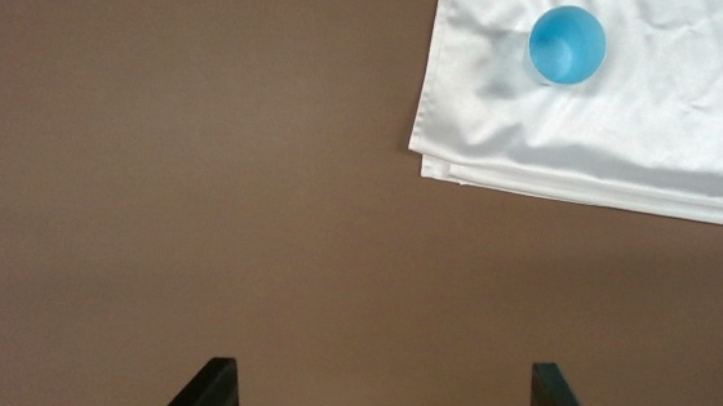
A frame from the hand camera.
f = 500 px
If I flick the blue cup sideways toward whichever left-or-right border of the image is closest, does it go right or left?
right

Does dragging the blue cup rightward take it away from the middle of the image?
yes

